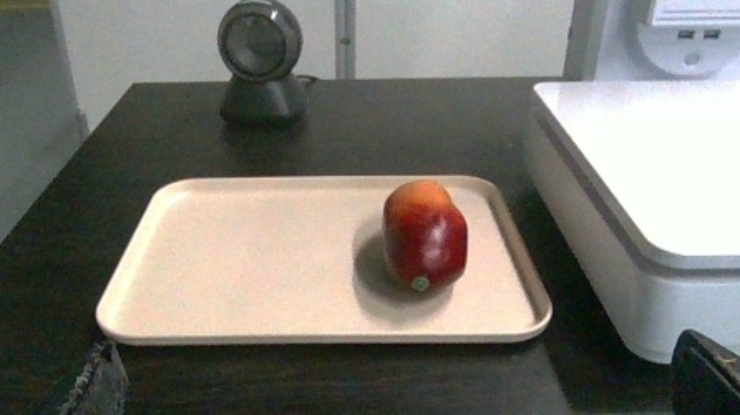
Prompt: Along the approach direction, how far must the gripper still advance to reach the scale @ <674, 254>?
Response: 21.6 cm

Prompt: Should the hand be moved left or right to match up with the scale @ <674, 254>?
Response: right

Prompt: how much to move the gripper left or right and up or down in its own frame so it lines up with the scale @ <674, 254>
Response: 17.1 cm to the right, 12.3 cm down

